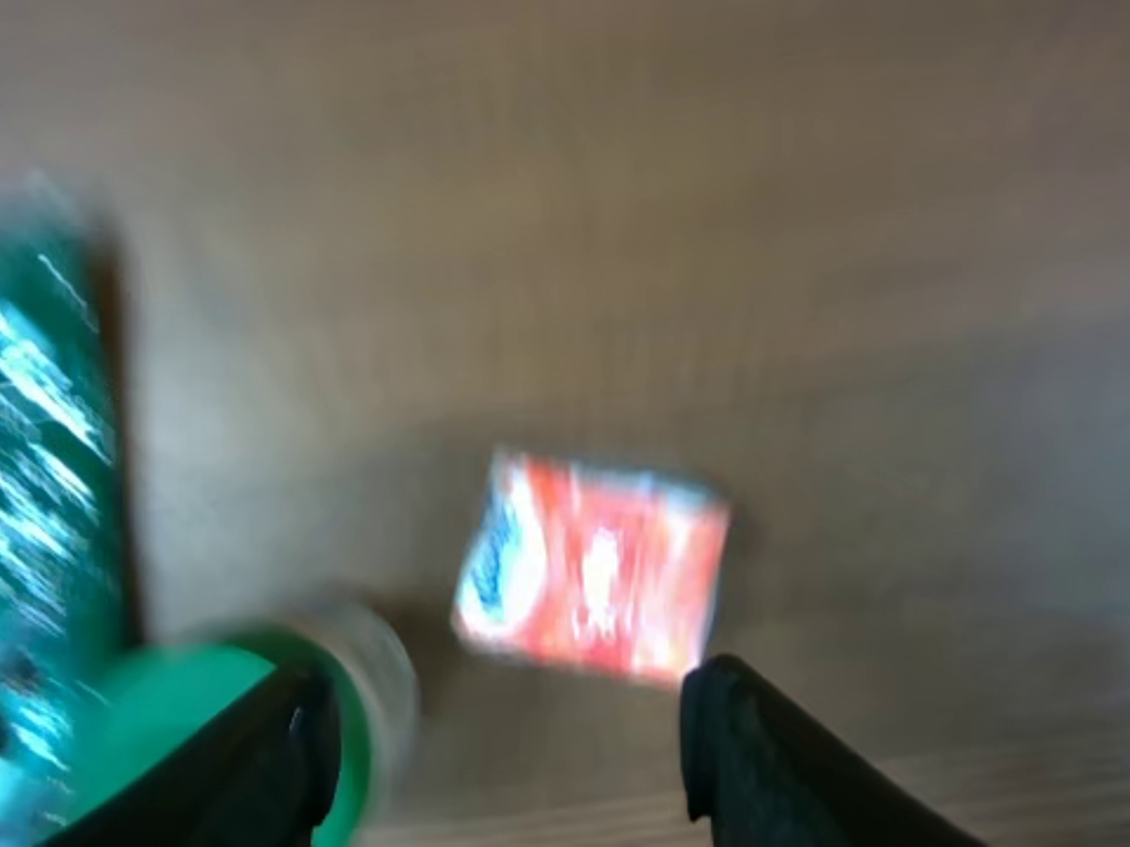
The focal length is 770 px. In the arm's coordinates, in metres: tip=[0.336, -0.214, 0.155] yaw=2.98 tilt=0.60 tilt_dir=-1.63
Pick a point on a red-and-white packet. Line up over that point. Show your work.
Red-and-white packet: pixel (594, 565)
Where the gripper would land: (544, 601)
Error right in the picture ~ 0.015 m
Error up in the picture ~ 0.012 m
Picture right, in the arm's axes = (cos(yaw), sin(yaw)) = (cos(2.98), sin(2.98)) = (-0.987, 0.161)
Picture up, in the arm's axes = (-sin(yaw), cos(yaw)) = (-0.161, -0.987)
Move = error right * picture right + error up * picture up = 0.015 * (-0.987, 0.161) + 0.012 * (-0.161, -0.987) = (-0.017, -0.009) m
New position = tip + move = (0.336, -0.214) + (-0.017, -0.009) = (0.319, -0.223) m
Distance to move = sqrt((-0.017)**2 + (-0.009)**2) = 0.019 m
Already lined up (within 0.02 m)? 0.019 < 0.02, so yes
